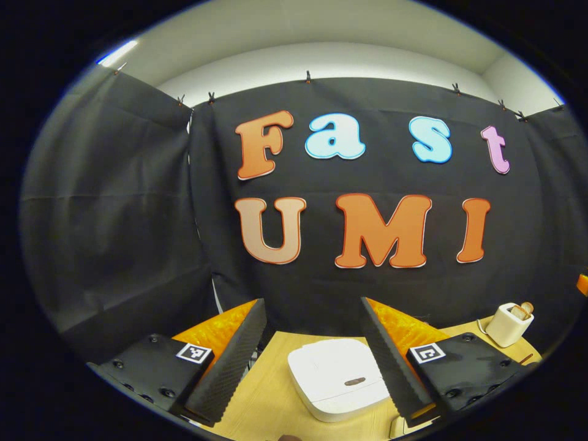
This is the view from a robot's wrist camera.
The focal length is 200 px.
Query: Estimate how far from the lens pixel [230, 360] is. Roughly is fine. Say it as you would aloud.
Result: sixty-nine millimetres
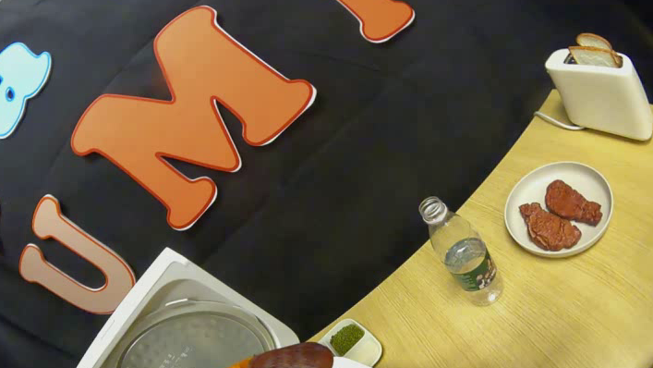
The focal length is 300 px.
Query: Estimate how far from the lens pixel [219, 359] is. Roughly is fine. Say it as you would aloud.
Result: two hundred forty-nine millimetres
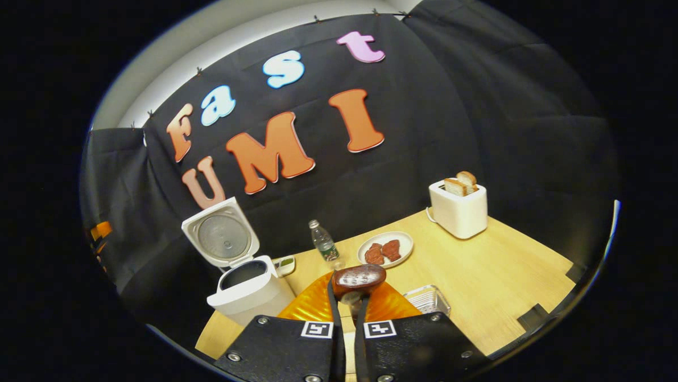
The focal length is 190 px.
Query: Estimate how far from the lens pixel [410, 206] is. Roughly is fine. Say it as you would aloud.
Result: eight hundred twenty-six millimetres
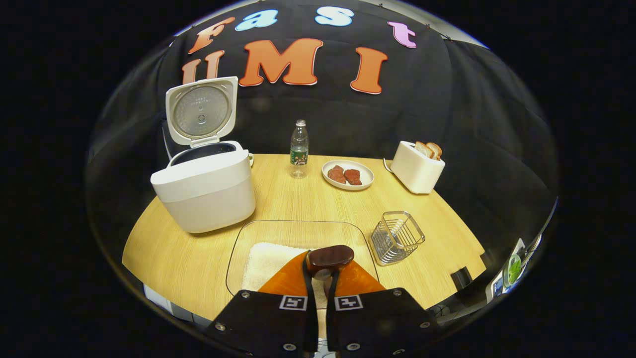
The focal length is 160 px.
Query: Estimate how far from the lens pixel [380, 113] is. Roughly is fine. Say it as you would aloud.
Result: six hundred eighty-three millimetres
